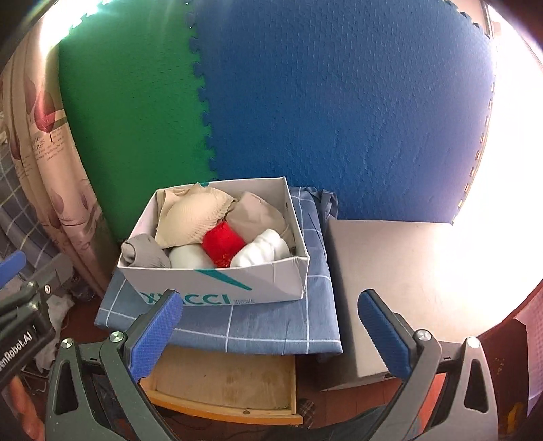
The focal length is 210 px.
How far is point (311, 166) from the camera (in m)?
0.60
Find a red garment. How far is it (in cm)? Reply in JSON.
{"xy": [221, 242], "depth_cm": 33.2}
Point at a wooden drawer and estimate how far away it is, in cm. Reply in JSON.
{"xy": [234, 388], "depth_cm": 40.2}
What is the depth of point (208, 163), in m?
0.61
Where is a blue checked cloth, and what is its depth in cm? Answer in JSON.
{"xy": [300, 326], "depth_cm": 31.1}
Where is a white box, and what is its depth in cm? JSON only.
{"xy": [280, 281], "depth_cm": 30.0}
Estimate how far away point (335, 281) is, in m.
0.43
